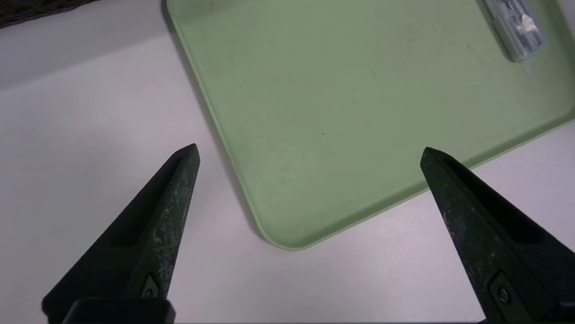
Prompt: Estimate the camera's range to pixel (413, 159). Reply in plain English.
Response: 29.0 centimetres, roughly.

Prompt: Guess how far pixel (230, 204) is from the lens. Reply in plain English.
Response: About 26.5 centimetres from the camera.

Prompt: the depth at pixel (384, 211)? Reply in plain English.
Response: 28.4 centimetres.

Prompt: What's the z-distance of pixel (232, 127) from the camera? Reply in plain English.
Response: That's 26.9 centimetres.

Prompt: Give the depth of pixel (499, 164) relative to the camera. Reply in plain English.
Response: Looks like 30.5 centimetres.

